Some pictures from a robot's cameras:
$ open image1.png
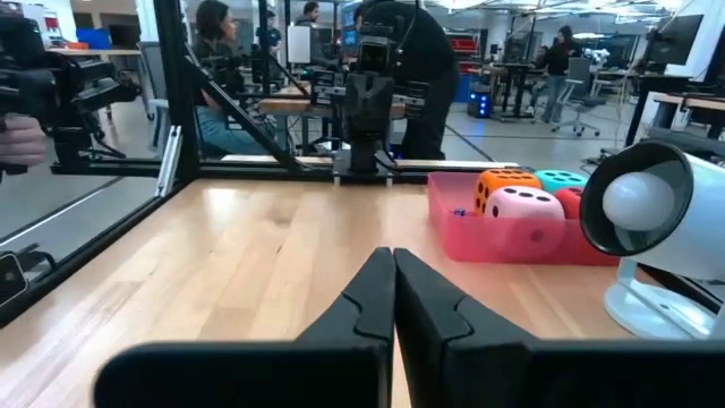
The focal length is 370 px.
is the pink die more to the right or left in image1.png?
right

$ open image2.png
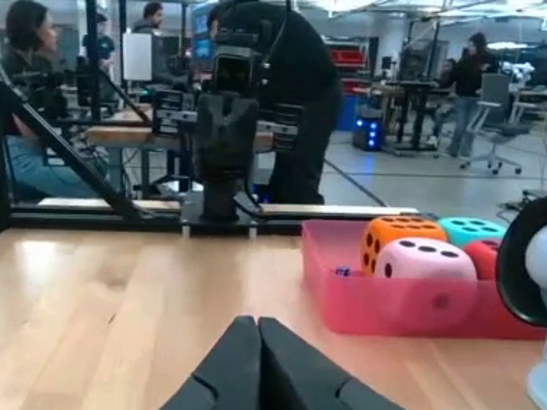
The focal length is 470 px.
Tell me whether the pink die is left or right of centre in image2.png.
right

